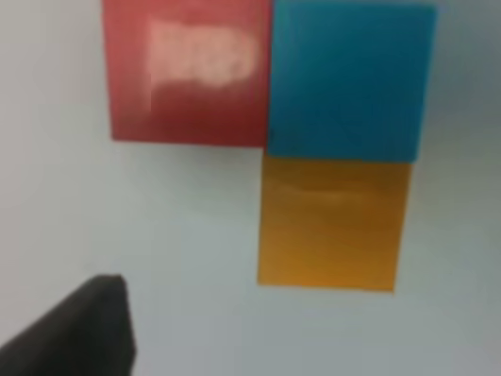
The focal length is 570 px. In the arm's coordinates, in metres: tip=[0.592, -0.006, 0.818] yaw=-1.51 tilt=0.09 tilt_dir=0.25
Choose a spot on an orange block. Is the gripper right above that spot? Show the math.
Orange block: pixel (329, 220)
Spot straight below the gripper: (318, 223)
Offset right in the image ≈ 0.002 m
Offset up in the image ≈ 0.001 m
Image right, in the arm's axes = (cos(yaw), sin(yaw)) = (cos(-1.51), sin(-1.51)) = (0.061, -0.998)
Image up, in the arm's axes = (-sin(yaw), cos(yaw)) = (0.998, 0.061)
Move = offset right · image right + offset up · image up = 0.002 · (0.061, -0.998) + 0.001 · (0.998, 0.061) = (0.001, -0.002) m
Target = tip + move = (0.592, -0.006) + (0.001, -0.002) = (0.593, -0.008) m
Length of the move = √(0.001² + (-0.002)²) = 0.002 m
Lined up (within 0.02 m)? 0.002 < 0.02, so yes
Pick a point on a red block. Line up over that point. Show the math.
Red block: pixel (190, 59)
Spot straight below the gripper: (318, 223)
Offset right in the image ≈ -0.032 m
Offset up in the image ≈ 0.045 m
Image right, in the arm's axes = (cos(yaw), sin(yaw)) = (cos(-1.51), sin(-1.51)) = (0.061, -0.998)
Image up, in the arm's axes = (-sin(yaw), cos(yaw)) = (0.998, 0.061)
Move = offset right · image right + offset up · image up = -0.032 · (0.061, -0.998) + 0.045 · (0.998, 0.061) = (0.043, 0.035) m
Target = tip + move = (0.592, -0.006) + (0.043, 0.035) = (0.635, 0.029) m
Length of the move = √(0.043² + 0.035²) = 0.055 m
Lined up before the move (within 0.02 m)? 0.055 ≥ 0.02, so no
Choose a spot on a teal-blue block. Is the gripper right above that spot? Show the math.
Teal-blue block: pixel (348, 78)
Spot straight below the gripper: (318, 223)
Offset right in the image ≈ 0.006 m
Offset up in the image ≈ 0.041 m
Image right, in the arm's axes = (cos(yaw), sin(yaw)) = (cos(-1.51), sin(-1.51)) = (0.061, -0.998)
Image up, in the arm's axes = (-sin(yaw), cos(yaw)) = (0.998, 0.061)
Move = offset right · image right + offset up · image up = 0.006 · (0.061, -0.998) + 0.041 · (0.998, 0.061) = (0.041, -0.003) m
Target = tip + move = (0.592, -0.006) + (0.041, -0.003) = (0.633, -0.009) m
Length of the move = √(0.041² + (-0.003)²) = 0.041 m
Lined up (within 0.02 m)? 0.041 ≥ 0.02, so no
